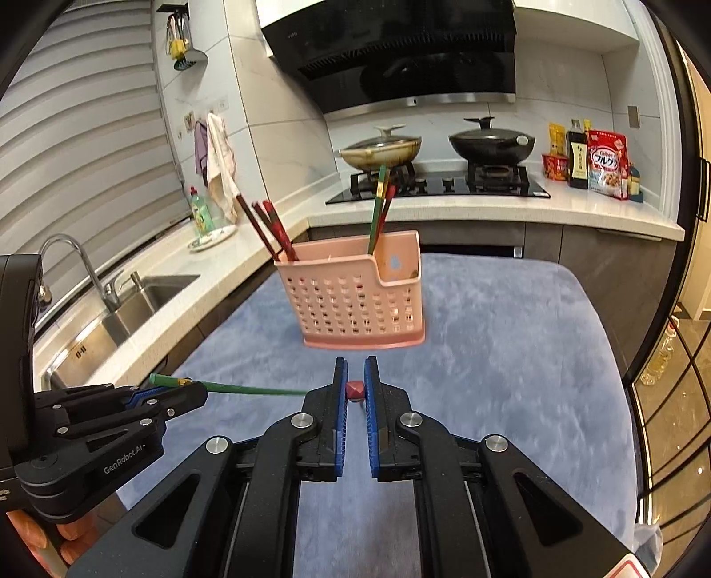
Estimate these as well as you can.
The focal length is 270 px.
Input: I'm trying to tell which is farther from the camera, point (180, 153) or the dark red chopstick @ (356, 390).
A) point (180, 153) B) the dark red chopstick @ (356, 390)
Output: A
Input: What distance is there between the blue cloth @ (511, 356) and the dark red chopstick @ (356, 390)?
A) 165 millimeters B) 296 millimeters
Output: B
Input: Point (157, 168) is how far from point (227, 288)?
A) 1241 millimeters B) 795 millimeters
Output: B
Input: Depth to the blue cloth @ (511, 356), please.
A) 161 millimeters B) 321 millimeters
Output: B
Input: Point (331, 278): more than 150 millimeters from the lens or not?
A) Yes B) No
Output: A
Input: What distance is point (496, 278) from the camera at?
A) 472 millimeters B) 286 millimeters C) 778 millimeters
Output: A
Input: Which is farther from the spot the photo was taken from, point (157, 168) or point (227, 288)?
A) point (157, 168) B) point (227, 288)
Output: A
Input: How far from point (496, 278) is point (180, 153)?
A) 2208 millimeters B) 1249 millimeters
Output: B
